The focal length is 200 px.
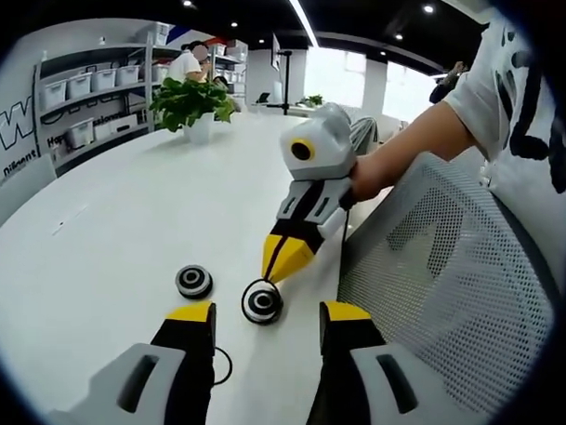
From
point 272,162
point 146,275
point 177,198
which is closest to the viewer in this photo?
point 146,275

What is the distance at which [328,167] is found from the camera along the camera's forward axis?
0.673 feet

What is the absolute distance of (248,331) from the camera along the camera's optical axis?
175mm

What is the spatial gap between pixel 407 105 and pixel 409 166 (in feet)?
18.15

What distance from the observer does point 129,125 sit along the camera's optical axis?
1.74 m

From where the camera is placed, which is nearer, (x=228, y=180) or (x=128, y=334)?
(x=128, y=334)

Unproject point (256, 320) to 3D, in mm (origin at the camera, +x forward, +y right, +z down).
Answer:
(175, -25, 107)

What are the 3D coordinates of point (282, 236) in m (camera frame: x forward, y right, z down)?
(0.197, -0.001, 0.024)

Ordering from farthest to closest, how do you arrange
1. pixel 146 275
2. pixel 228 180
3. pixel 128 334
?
pixel 228 180, pixel 146 275, pixel 128 334

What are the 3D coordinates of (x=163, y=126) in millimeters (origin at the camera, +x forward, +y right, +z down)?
(662, -501, -363)

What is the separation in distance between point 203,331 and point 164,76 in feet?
9.67

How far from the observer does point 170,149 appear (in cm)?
67.9

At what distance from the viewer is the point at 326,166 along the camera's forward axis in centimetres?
20.4

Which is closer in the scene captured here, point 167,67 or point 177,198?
point 177,198

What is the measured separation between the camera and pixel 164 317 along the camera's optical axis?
0.17 metres

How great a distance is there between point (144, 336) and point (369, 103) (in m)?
5.68

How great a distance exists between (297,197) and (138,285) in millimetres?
236

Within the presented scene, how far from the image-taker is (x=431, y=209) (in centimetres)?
17.8

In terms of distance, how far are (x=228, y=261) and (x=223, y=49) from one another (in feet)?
13.74

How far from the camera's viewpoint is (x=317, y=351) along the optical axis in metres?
0.16

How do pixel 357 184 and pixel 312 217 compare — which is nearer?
pixel 312 217

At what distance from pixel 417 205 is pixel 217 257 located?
271 mm

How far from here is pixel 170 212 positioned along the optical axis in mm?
330
